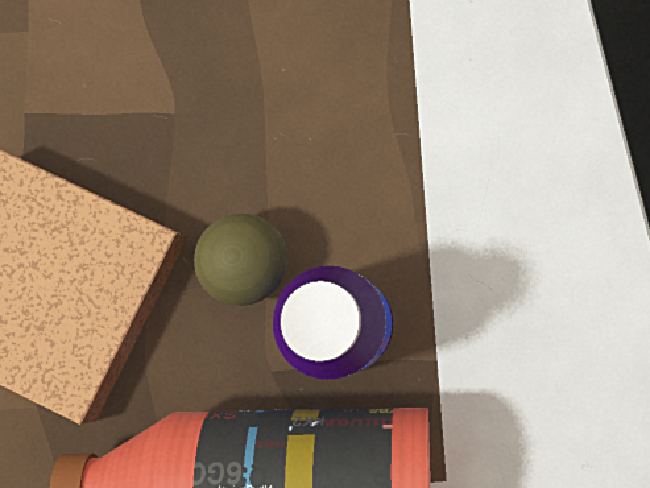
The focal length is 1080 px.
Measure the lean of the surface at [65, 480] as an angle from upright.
70°
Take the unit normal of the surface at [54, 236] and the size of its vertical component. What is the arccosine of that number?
0°
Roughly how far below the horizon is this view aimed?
82°
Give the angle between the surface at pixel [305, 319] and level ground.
0°
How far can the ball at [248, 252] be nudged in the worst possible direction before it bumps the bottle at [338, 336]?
1cm
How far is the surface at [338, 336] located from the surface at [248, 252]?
9cm
